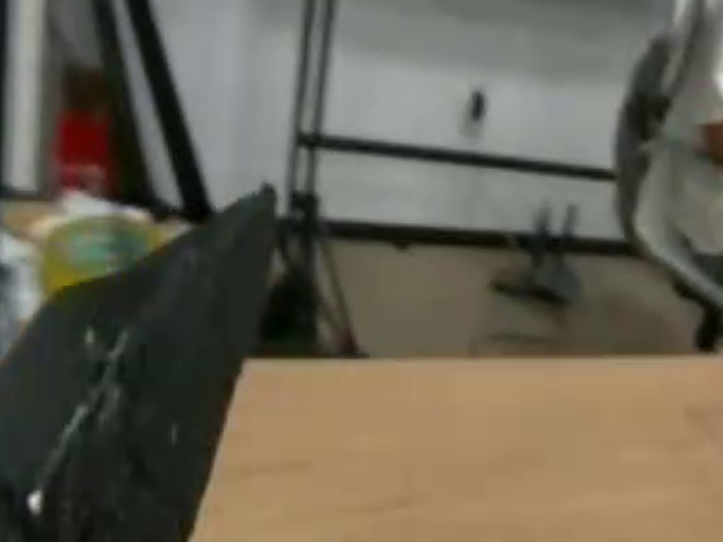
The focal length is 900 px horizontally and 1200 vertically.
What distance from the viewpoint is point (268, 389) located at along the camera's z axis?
26.10 inches

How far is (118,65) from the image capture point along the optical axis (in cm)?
264.0

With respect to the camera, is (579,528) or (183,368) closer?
(183,368)

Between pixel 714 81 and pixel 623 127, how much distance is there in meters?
0.387

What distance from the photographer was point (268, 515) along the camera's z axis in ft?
1.804

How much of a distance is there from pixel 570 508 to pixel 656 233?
1.724m

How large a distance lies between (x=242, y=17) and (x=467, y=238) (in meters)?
1.012

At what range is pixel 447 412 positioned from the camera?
26.67 inches

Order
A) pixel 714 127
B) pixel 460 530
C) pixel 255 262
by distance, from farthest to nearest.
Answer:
pixel 714 127 → pixel 460 530 → pixel 255 262

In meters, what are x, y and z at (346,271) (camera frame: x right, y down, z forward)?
(-0.036, 0.001, 3.010)

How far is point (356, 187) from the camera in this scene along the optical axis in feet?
10.331

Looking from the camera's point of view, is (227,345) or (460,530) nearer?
(227,345)

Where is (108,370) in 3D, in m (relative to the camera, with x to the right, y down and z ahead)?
(-0.024, 0.007, 0.096)

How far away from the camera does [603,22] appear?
3.196 metres

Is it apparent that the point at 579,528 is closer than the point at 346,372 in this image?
Yes

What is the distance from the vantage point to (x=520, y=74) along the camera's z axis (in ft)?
10.469

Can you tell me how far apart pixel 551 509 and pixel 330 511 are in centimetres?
15.1

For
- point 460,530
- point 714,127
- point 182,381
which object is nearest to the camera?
point 182,381

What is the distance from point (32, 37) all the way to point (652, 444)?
130.6cm

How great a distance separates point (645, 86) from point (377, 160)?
3.711ft

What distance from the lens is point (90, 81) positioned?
2.774 metres

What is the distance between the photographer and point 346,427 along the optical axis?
63.9cm

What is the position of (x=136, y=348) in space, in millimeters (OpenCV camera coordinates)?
(-23, 6, 100)
